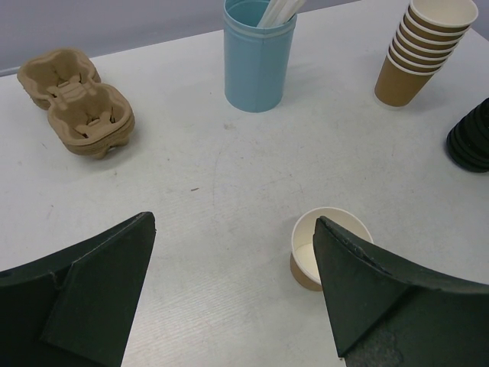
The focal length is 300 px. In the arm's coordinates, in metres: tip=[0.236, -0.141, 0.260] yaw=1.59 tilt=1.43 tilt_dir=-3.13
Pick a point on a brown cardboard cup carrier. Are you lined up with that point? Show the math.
Brown cardboard cup carrier: pixel (90, 116)
Where the gripper would land if lowered vertically: (231, 307)
Gap right in the image ≈ -0.218 m
Gap up in the image ≈ 0.255 m
Image right, in the arm's axes = (cos(yaw), sin(yaw)) = (cos(1.59), sin(1.59)) = (-0.019, 1.000)
Image up, in the arm's axes = (-sin(yaw), cos(yaw)) = (-1.000, -0.019)
Move = gap right × image right + gap up × image up = -0.218 × (-0.019, 1.000) + 0.255 × (-1.000, -0.019) = (-0.251, -0.223) m
Target = tip + move = (0.236, -0.141) + (-0.251, -0.223) = (-0.015, -0.364) m
Distance to move = √((-0.251)² + (-0.223)²) = 0.336 m
Lined up (within 0.02 m)? 0.336 ≥ 0.02, so no
